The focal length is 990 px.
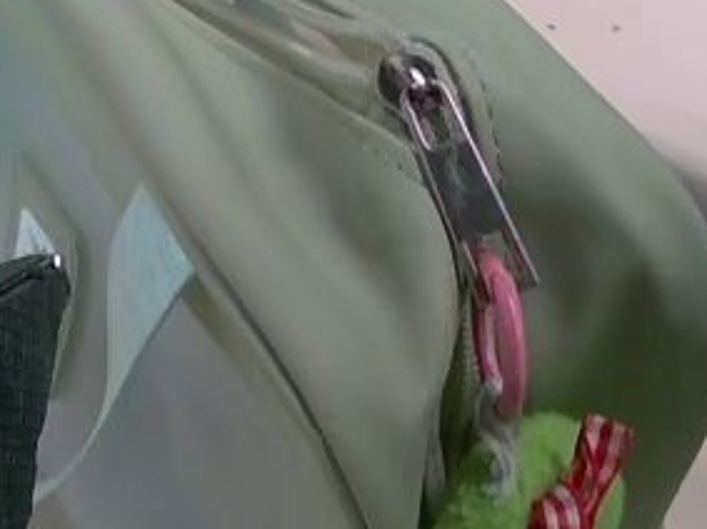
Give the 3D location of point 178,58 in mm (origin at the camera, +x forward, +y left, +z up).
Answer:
(153, 27, 32)

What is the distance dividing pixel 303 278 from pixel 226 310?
0.01 metres

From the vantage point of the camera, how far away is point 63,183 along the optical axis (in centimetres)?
16.3

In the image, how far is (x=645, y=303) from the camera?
5.53 inches

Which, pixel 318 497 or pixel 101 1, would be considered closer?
pixel 318 497

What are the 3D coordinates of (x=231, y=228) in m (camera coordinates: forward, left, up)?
(0.129, 0.016, 0.005)

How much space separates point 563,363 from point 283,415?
0.04 meters

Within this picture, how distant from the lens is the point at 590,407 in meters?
0.14

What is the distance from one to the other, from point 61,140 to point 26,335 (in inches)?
3.10

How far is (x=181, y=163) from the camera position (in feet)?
0.45

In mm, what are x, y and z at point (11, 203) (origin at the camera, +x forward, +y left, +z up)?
(190, 67, 12)

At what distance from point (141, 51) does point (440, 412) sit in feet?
0.24

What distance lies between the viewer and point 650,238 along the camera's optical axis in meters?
0.14

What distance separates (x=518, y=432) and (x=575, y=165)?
0.126ft

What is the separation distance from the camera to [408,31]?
0.14 meters

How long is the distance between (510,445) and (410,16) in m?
0.07

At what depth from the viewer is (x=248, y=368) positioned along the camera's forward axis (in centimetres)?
12.5

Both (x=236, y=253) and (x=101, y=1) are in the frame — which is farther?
(x=101, y=1)

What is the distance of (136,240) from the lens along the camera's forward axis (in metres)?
0.14

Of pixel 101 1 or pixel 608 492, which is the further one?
pixel 101 1

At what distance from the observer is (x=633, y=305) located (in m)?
0.14
